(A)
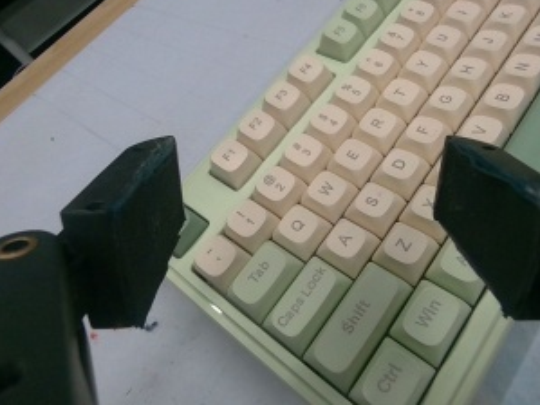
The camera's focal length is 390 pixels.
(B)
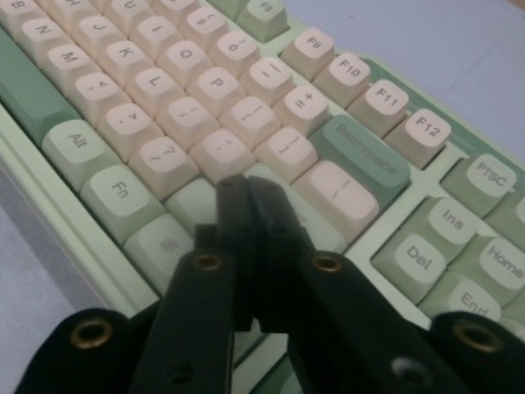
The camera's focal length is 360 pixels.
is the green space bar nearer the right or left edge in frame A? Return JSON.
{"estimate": "right"}

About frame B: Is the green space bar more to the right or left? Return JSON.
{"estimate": "left"}

